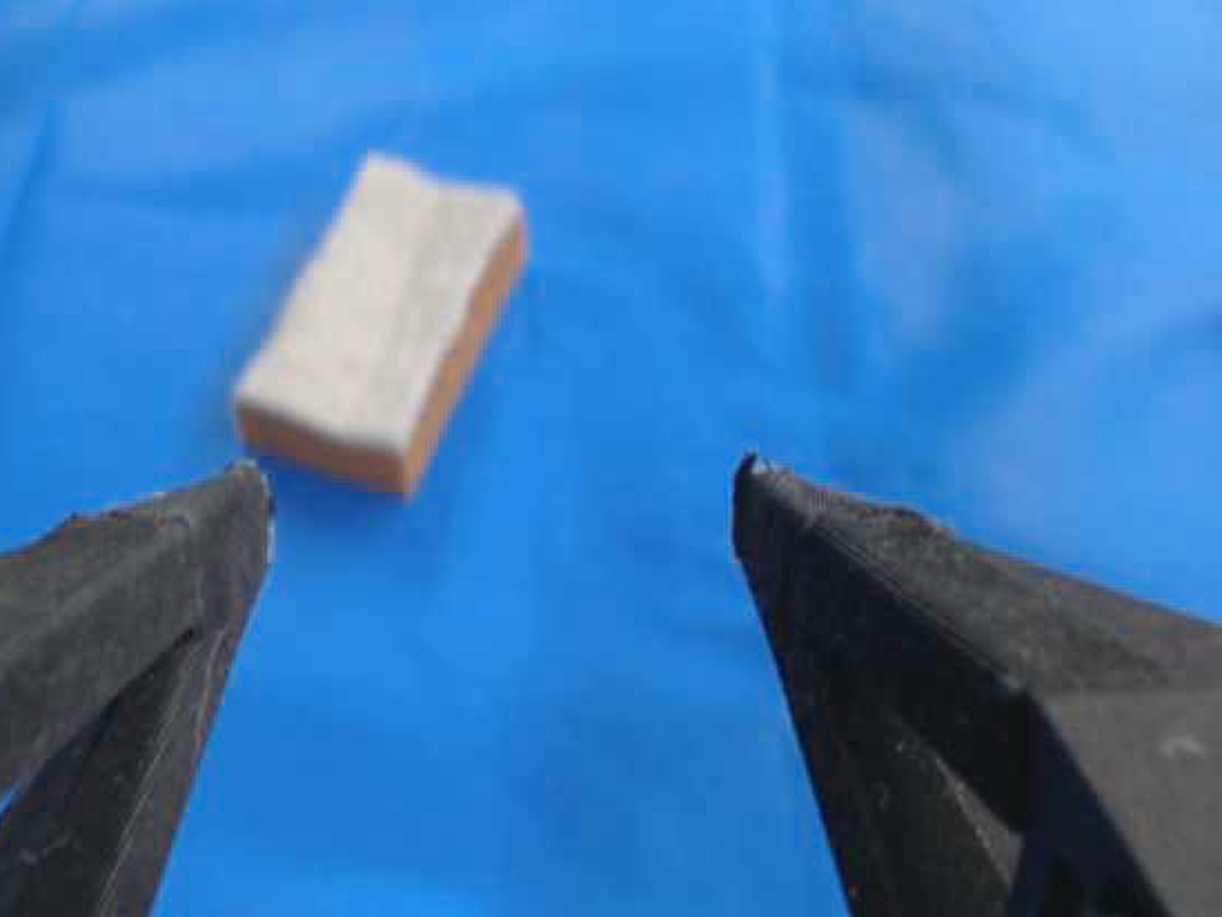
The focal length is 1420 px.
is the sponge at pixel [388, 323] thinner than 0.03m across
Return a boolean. false
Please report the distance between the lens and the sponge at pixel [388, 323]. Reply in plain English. The sponge at pixel [388, 323] sits about 0.440m away.
